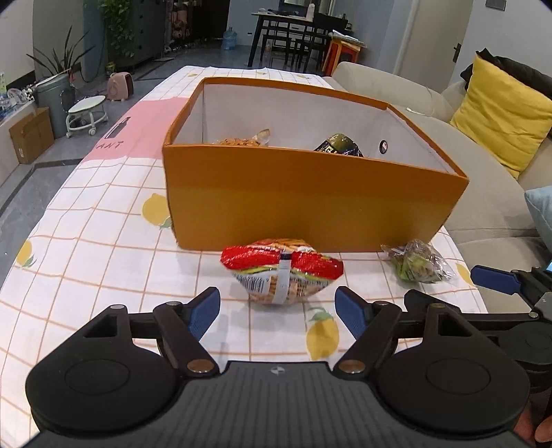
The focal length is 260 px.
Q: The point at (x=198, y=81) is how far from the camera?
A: 647mm
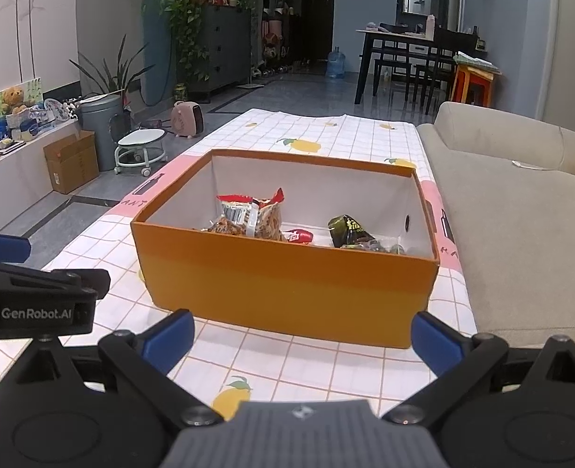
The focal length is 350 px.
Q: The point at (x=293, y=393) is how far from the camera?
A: 294mm
